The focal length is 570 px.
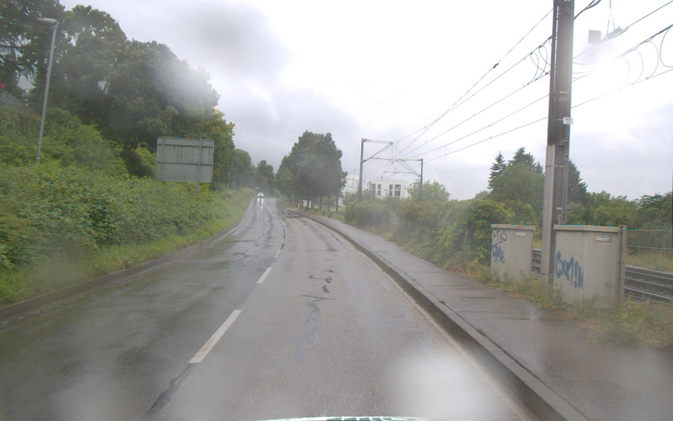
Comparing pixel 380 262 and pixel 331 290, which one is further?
pixel 380 262

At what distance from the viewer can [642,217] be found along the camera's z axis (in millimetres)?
52391

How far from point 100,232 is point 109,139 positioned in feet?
105

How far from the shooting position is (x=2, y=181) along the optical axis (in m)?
11.9

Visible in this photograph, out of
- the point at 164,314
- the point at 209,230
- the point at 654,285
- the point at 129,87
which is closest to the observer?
the point at 654,285

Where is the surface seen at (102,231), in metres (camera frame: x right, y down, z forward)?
(-5.49, 0.53, 12.94)

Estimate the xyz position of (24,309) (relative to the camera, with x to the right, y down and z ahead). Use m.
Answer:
(-4.59, 1.41, 8.17)

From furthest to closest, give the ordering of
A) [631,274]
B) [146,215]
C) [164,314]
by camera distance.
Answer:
[146,215], [164,314], [631,274]

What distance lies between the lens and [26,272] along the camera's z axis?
30.3 ft

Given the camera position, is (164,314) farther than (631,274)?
Yes

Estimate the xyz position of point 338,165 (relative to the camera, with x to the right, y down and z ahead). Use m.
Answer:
(-0.52, -5.28, 75.06)

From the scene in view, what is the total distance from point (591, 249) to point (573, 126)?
2713 millimetres

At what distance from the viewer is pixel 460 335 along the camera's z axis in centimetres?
696

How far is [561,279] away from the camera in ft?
27.3

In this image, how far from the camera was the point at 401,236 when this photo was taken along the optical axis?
23511 millimetres

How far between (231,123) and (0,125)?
5318 cm

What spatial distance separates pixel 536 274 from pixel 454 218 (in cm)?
359

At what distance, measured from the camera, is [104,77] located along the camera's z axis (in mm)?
40669

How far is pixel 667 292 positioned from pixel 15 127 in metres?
29.3

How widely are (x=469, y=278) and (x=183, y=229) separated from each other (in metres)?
13.5

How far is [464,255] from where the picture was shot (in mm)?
13302

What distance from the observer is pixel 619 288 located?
761 centimetres
